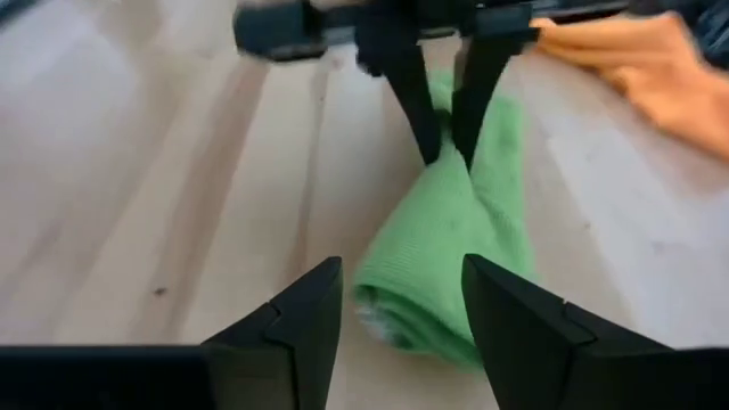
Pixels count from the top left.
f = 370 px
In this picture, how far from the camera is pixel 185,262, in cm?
17.5

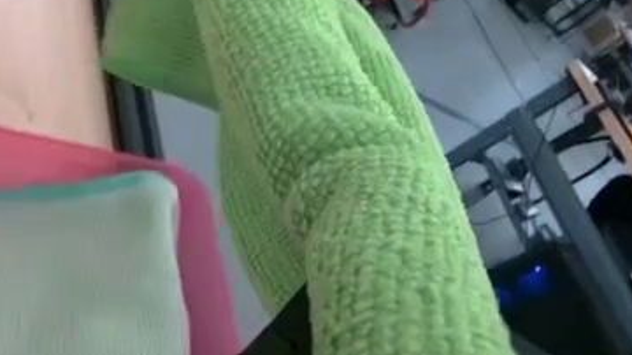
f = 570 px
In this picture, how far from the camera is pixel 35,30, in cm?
30.6

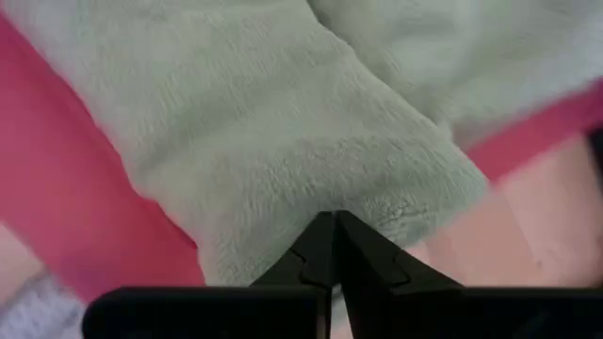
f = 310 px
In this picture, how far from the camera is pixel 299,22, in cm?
11.6

